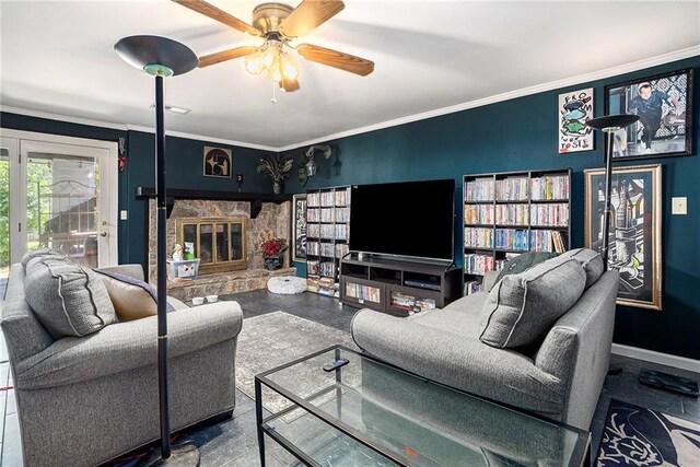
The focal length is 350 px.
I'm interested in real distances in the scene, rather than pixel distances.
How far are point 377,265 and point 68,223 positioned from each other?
3809mm

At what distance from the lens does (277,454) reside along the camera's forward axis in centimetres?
165

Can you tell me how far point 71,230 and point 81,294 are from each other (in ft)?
12.0

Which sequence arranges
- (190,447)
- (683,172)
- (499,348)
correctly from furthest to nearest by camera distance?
(683,172) → (190,447) → (499,348)

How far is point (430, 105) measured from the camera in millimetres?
3848

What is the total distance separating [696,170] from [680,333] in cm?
123

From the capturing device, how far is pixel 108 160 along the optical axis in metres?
4.52

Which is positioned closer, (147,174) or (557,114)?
(557,114)

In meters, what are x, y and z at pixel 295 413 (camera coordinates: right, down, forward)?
(-0.26, 0.86, 1.66)

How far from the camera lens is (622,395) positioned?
2.23 m

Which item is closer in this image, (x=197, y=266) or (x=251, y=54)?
(x=251, y=54)

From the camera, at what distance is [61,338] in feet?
4.75

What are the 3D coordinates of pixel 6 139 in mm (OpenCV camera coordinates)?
(-3769, -1031, 3838)

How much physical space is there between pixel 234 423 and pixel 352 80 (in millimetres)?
2764

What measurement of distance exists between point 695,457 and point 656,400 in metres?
0.59

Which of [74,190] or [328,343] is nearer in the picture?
[328,343]

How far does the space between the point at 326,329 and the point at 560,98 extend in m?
3.05

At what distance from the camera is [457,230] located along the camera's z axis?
3.89 m

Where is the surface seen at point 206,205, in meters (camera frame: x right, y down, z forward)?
(-2.19, -0.43, 5.32)

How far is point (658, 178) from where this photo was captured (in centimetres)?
269

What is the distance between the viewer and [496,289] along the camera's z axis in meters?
1.40

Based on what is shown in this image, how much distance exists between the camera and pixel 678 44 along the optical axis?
8.13 feet

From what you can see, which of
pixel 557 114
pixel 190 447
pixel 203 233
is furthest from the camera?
pixel 203 233
